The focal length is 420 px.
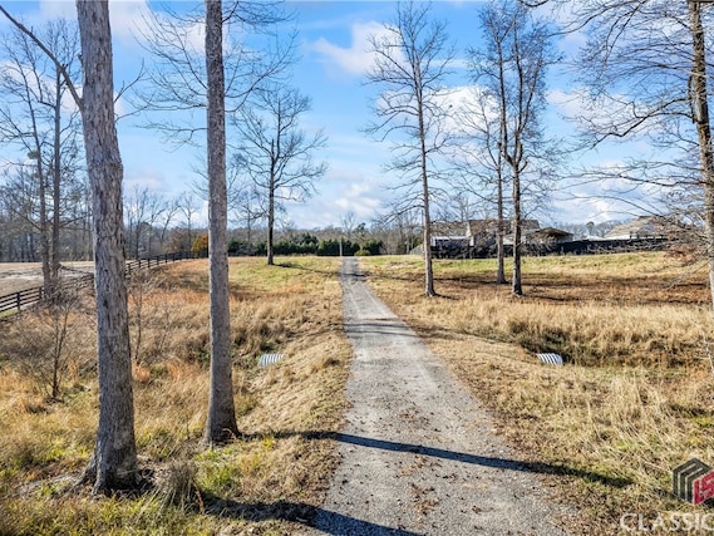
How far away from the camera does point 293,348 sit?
12.8 metres

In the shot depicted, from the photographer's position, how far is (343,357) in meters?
10.1

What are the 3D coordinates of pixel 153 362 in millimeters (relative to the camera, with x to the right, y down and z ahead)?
(-5780, 2686, 12302)

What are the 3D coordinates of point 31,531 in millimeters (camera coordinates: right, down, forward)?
(-2737, 2225, 3683)

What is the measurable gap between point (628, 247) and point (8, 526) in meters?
7.35

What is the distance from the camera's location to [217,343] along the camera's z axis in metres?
6.15

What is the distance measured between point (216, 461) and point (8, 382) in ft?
28.8

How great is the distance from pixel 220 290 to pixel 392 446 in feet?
10.3

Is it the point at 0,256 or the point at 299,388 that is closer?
the point at 299,388

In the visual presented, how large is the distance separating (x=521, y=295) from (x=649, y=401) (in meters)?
13.5

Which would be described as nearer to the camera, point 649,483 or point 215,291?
point 649,483

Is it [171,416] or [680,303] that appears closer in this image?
[171,416]

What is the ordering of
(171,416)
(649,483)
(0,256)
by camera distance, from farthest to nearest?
(0,256) → (171,416) → (649,483)

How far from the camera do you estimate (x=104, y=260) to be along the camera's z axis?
4602 millimetres

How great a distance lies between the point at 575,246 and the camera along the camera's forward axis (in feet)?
125

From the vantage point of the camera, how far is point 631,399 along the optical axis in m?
6.12

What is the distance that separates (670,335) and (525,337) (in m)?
3.94

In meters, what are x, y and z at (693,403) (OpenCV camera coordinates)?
(5.11, 2.06, 6.22)

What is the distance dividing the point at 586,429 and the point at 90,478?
595 centimetres

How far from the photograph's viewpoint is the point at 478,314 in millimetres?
14131

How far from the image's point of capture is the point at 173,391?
9095 mm

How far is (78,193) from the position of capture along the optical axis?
21.4m

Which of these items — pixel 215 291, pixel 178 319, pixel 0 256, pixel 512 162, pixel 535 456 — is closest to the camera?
pixel 535 456
